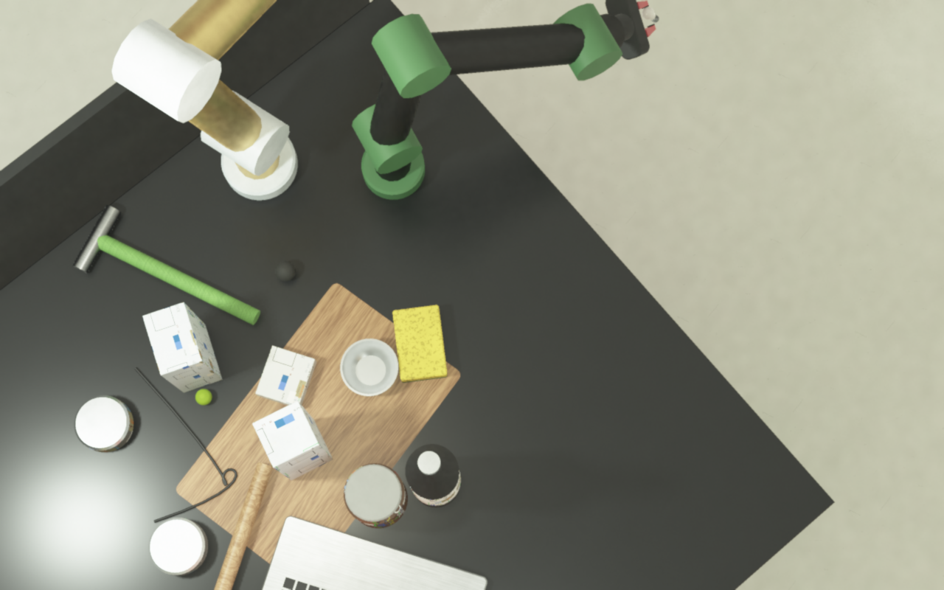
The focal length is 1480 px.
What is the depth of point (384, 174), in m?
2.312
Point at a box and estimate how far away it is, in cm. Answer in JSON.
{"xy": [292, 441], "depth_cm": 209.0}
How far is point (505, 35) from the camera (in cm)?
202.8
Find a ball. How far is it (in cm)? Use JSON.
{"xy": [203, 397], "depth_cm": 228.1}
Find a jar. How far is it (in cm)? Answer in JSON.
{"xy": [375, 495], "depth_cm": 215.1}
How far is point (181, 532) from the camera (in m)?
2.228
